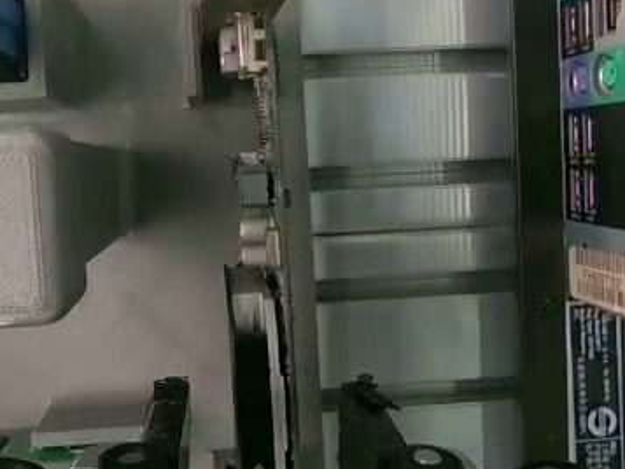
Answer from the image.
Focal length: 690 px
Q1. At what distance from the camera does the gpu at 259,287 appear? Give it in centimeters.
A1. 16.4 cm.

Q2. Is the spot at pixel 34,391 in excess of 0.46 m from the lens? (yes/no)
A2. No.

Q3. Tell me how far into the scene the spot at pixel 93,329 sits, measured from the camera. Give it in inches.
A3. 9.2 in.

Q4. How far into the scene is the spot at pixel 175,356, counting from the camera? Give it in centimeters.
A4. 24.0 cm.

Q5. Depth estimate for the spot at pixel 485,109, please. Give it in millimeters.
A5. 250 mm.

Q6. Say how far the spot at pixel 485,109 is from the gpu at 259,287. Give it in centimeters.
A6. 12.7 cm.

